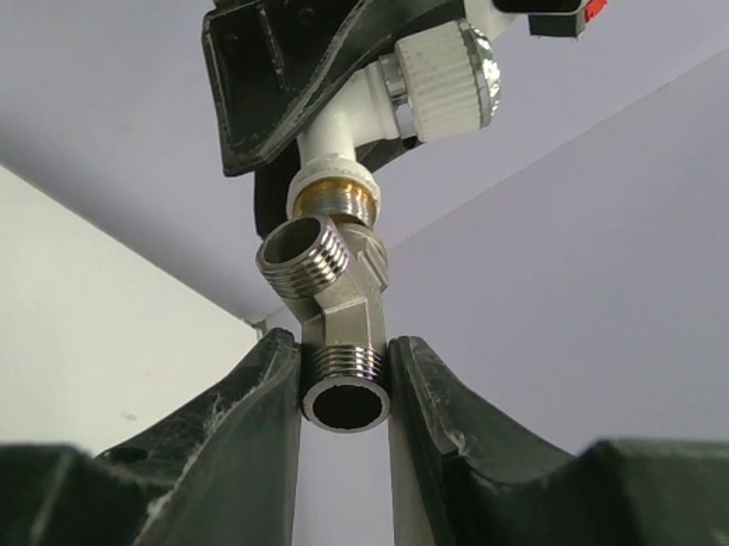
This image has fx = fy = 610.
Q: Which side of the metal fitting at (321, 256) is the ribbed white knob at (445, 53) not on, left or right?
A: left
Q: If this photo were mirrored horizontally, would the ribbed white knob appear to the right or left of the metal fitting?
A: left
